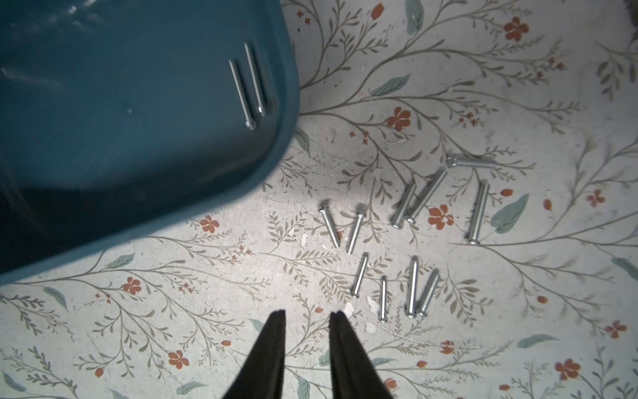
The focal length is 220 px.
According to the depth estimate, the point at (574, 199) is 16.6 cm from the camera.
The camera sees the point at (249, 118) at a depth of 15.9 cm.
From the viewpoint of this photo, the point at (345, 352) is 7.1 cm away.
